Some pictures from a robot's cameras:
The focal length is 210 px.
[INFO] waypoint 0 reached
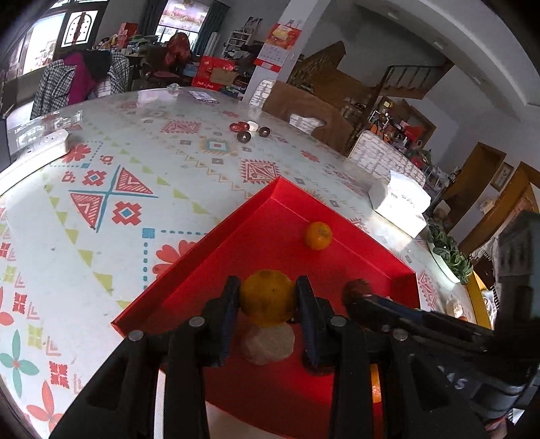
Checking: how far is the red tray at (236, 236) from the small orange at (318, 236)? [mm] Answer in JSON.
{"value_mm": 83}

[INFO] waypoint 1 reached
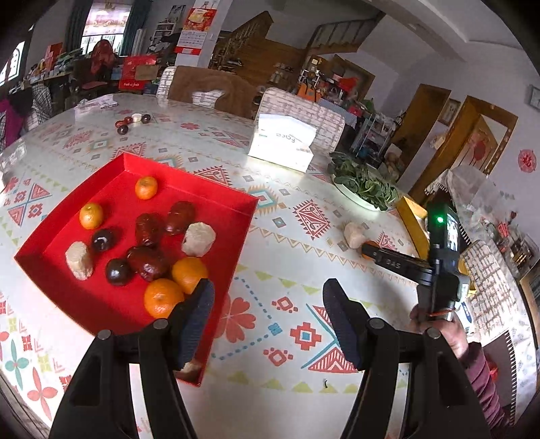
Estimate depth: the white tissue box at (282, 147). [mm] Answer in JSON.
{"value_mm": 414}

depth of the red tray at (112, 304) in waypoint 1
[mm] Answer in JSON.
{"value_mm": 142}

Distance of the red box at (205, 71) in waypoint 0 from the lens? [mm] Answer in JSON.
{"value_mm": 1935}

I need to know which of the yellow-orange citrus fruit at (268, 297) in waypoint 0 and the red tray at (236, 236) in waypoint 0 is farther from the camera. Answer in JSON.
{"value": "red tray"}

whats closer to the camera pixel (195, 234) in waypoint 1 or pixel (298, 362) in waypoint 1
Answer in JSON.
{"value": "pixel (298, 362) in waypoint 1"}

